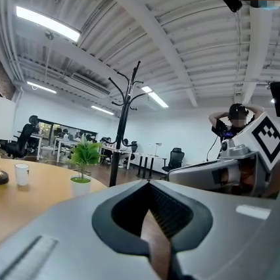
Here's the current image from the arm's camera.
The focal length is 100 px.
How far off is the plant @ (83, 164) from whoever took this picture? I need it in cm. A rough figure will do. That's 43 cm.
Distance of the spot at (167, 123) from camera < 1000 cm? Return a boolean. True
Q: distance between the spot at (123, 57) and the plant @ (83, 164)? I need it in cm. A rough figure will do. 264 cm or so.
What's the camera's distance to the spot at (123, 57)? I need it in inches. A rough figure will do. I'd say 78 in.
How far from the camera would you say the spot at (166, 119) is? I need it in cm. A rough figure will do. About 403 cm from the camera.
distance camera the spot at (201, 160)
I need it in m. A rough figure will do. Close to 3.08 m.
